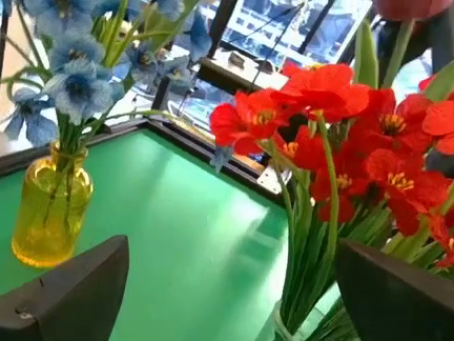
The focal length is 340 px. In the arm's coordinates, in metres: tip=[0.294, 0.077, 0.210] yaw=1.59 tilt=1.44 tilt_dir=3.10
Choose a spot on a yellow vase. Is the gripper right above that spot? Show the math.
Yellow vase: pixel (50, 211)
Spot straight below the gripper: below the image
Gap right in the image: about -0.093 m
Gap up in the image: about 0.186 m
Image right, in the arm's axes = (cos(yaw), sin(yaw)) = (cos(1.59), sin(1.59)) = (-0.019, 1.000)
Image up, in the arm's axes = (-sin(yaw), cos(yaw)) = (-1.000, -0.019)
Move = gap right * image right + gap up * image up = -0.093 * (-0.019, 1.000) + 0.186 * (-1.000, -0.019) = (-0.184, -0.097) m
New position = tip + move = (0.294, 0.077) + (-0.184, -0.097) = (0.110, -0.020) m
Length of the move = sqrt((-0.184)^2 + (-0.097)^2) = 0.208 m
Lined up (within 0.02 m)? 0.208 >= 0.02, so no
